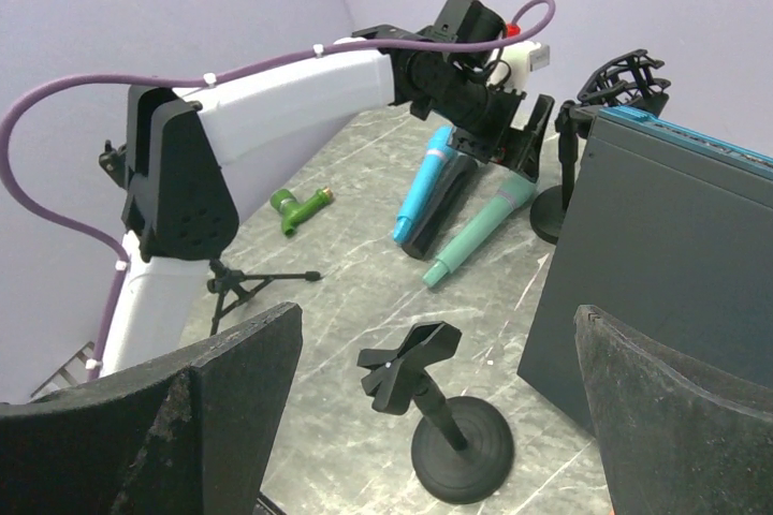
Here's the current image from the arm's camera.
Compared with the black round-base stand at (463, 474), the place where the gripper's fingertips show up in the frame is higher.
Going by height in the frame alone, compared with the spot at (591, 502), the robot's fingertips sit higher.
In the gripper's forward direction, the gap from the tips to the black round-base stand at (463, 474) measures 2.1 inches.
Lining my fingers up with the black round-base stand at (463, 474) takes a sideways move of 0.6 inches to the right.
